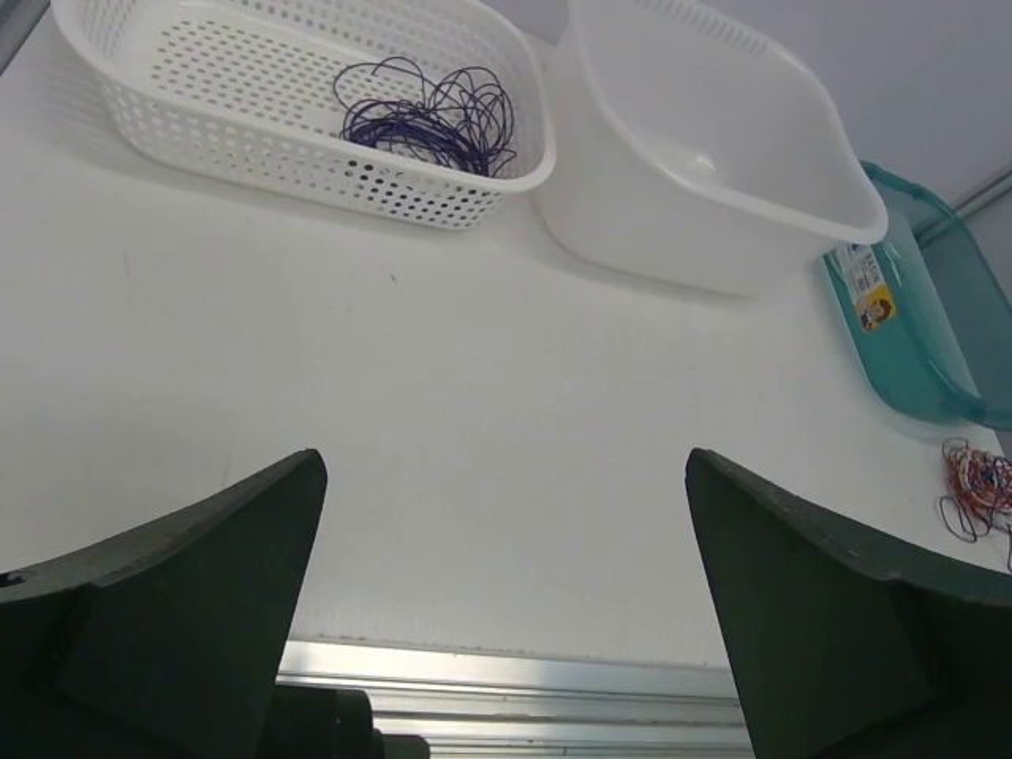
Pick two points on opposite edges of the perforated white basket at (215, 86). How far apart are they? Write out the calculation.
Physical size: about 32.8 cm
Edges: (113, 114), (547, 114)
Size in the image = 547 - 113 = 434 px
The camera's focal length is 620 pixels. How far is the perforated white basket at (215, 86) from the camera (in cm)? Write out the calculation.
Distance from the camera = focal length * physical size / size in the image = 620 * 32.8 / 434 = 46.9 cm
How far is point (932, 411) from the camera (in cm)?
69.0
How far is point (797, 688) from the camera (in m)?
0.09
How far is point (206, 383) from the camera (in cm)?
39.5
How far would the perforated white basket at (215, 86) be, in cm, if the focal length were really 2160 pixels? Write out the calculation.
Distance from the camera = focal length * physical size / size in the image = 2160 * 32.8 / 434 = 163.2 cm
